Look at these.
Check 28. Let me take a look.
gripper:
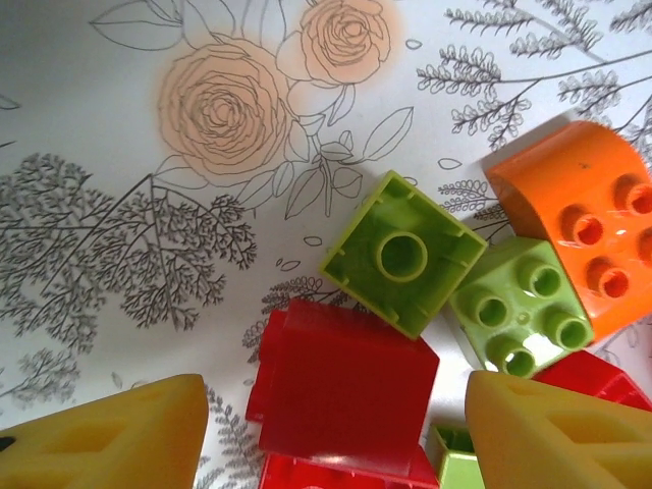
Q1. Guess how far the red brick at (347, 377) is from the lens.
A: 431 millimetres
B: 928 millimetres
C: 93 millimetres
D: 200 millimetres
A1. C

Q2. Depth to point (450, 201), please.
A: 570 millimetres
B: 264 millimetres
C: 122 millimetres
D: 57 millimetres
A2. C

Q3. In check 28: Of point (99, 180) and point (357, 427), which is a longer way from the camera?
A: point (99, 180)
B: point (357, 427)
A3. A

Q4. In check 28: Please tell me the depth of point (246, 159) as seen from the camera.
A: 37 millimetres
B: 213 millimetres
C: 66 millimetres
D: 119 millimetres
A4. D

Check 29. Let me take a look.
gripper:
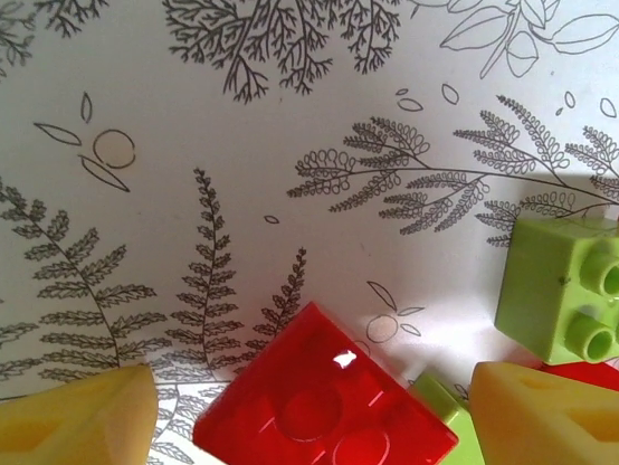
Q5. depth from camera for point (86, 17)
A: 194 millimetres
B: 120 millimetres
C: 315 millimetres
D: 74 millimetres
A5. D

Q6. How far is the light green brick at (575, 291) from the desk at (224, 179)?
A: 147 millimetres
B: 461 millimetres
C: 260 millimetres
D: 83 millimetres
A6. D

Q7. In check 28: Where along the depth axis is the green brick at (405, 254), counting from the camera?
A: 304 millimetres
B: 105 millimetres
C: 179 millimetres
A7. B

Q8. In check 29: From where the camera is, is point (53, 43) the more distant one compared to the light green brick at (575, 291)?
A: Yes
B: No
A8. B

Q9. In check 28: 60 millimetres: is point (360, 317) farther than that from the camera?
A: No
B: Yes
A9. B

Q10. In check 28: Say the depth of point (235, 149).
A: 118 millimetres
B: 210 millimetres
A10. A

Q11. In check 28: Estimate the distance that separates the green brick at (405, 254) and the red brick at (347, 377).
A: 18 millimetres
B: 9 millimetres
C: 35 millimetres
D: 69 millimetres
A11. C

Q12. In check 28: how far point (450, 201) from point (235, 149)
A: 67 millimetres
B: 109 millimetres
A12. A

